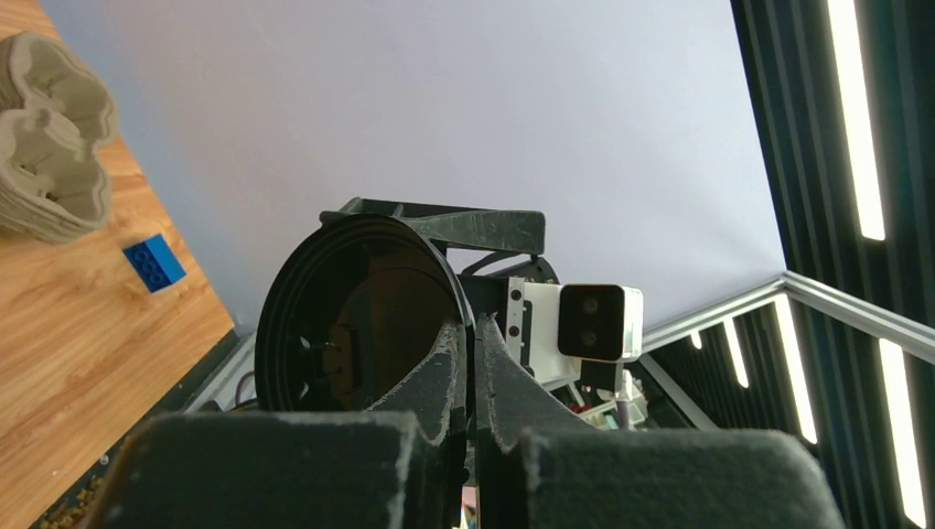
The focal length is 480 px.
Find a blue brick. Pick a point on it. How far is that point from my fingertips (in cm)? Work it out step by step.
Where the fingertips would meet: at (471, 325), depth ≈ 14.9 cm
Blue brick: at (150, 256), depth ≈ 59.3 cm
Forward = object depth − fingertip depth = 59.3 − 14.9 = 44.4 cm
Right of the fingertips ≈ -40.8 cm
Down from the fingertips ≈ -3.4 cm
Total distance = √(forward² + right² + down²) = √(44.4² + (-40.8)² + (-3.4)²) = 60.4 cm
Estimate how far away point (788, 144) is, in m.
2.518
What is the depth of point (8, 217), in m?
0.403
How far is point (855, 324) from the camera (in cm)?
77.8
